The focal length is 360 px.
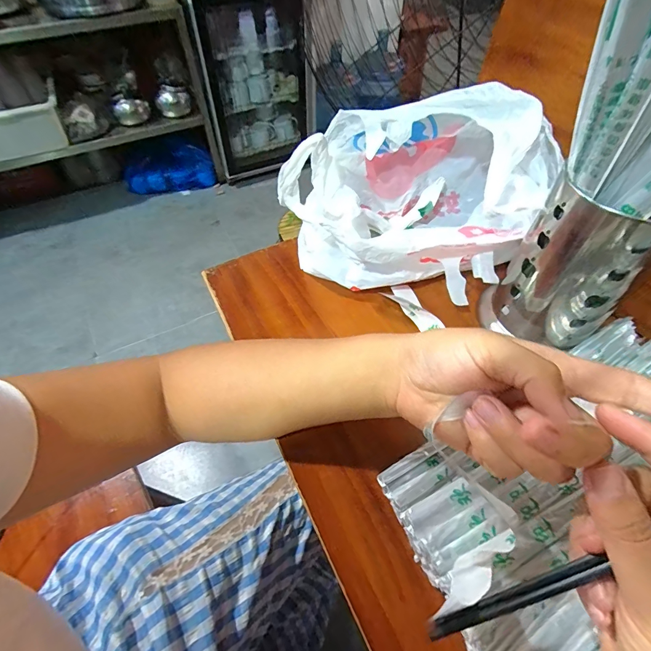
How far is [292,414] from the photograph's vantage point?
28.5 cm

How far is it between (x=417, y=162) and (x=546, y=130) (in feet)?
0.430

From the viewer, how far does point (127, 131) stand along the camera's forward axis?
1416mm

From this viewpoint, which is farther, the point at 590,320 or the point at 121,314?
the point at 121,314

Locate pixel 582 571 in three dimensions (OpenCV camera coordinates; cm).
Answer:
(12.7, 12.1, 17.9)

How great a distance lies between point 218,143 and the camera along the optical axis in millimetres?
1668

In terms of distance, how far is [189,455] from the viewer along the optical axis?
1.004m

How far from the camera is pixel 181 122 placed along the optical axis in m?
1.523

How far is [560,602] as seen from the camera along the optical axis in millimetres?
233

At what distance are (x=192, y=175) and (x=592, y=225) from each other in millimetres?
1769

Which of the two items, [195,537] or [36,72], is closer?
[195,537]

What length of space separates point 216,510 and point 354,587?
10.77 inches

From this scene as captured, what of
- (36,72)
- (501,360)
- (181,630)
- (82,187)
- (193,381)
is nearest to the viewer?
(501,360)

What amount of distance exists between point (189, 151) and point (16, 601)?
1781mm

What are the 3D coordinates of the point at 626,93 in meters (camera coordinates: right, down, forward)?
(0.168, -0.130, 0.203)

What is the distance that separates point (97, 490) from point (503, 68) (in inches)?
31.35

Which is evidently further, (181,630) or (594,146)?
(181,630)

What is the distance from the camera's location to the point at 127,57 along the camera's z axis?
140.7 centimetres

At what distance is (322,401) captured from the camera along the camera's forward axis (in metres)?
0.270

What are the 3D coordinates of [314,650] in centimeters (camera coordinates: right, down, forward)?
(-2.0, 60.5, 67.5)

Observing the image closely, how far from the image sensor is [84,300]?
4.341 feet

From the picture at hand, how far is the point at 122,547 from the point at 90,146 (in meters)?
1.446

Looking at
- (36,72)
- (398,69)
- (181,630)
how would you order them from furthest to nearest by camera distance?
(398,69)
(36,72)
(181,630)
